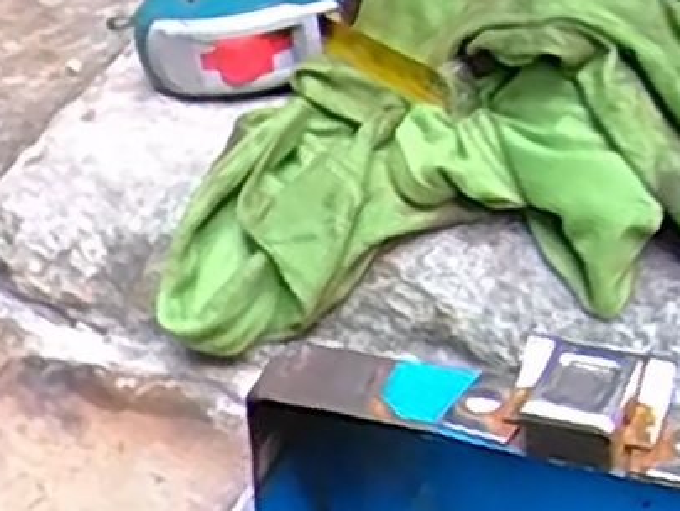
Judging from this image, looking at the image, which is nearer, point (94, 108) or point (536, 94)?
point (536, 94)

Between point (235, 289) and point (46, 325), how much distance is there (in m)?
0.102

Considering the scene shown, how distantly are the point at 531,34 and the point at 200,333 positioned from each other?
159 mm

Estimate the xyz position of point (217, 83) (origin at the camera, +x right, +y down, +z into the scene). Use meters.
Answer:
(-0.056, -0.079, 0.561)

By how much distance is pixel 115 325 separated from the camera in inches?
19.00

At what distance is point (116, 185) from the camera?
1.667 ft

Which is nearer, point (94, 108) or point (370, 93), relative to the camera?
point (370, 93)

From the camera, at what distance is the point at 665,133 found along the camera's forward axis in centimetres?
41.2

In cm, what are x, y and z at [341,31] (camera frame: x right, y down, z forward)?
(0.1, -10.0, 53.8)

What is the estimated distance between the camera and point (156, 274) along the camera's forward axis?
0.474 metres

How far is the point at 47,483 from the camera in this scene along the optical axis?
0.405 m

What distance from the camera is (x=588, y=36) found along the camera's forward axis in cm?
41.7

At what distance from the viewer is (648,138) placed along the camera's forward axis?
409 mm

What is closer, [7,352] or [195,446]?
[195,446]

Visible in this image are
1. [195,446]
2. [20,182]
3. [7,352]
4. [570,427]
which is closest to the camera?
[570,427]

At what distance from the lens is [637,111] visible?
0.414 m

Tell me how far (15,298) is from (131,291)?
0.057m

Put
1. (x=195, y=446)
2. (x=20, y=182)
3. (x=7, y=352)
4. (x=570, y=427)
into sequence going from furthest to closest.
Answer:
(x=20, y=182), (x=7, y=352), (x=195, y=446), (x=570, y=427)

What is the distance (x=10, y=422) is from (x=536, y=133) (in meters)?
0.211

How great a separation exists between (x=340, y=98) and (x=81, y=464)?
189 millimetres

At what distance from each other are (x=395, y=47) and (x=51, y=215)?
0.523ft

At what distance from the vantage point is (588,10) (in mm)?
422

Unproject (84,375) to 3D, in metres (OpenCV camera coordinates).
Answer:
(-0.093, 0.044, 0.453)
